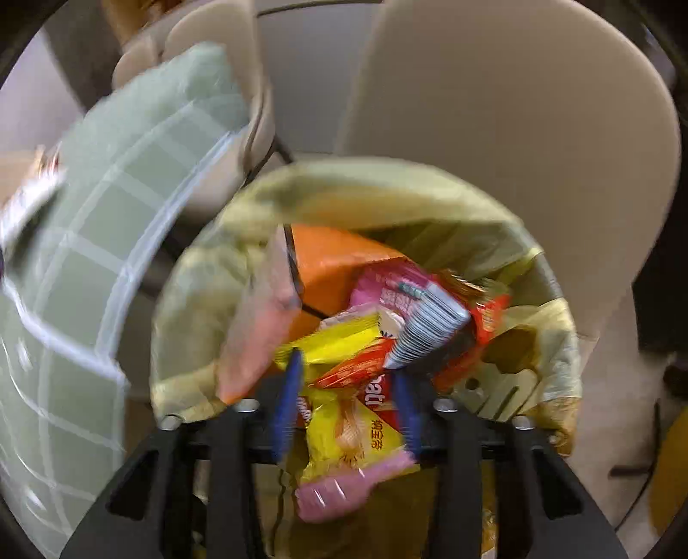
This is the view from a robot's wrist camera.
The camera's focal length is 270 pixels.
Question: Work out how far pixel (505, 437) is from pixel (356, 145). Use m. Return JSON.
Answer: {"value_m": 0.325}

Question: Camera-to-pixel (199, 327) range? Use m. Return JSON.
Answer: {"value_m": 0.123}

Question: So how far away from us is pixel (505, 437) in this picture? Use m. Return JSON.
Answer: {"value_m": 0.061}

Question: Say the depth of pixel (356, 145). Use m. Return JSON.
Answer: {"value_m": 0.295}

Question: What is the depth value of pixel (293, 142)? Use m. Return JSON.
Answer: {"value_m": 1.122}

Question: What's the camera depth reading for pixel (377, 97)? Use m. Return JSON.
Answer: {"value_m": 0.240}

Question: Looking at this photo, is pixel (431, 77) or pixel (410, 193) farther from where the picture was taken? Return JSON.
Answer: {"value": "pixel (431, 77)"}

Question: I want to know how far pixel (377, 97) is from pixel (199, 327). Use m. Return JSON.
Answer: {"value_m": 0.285}

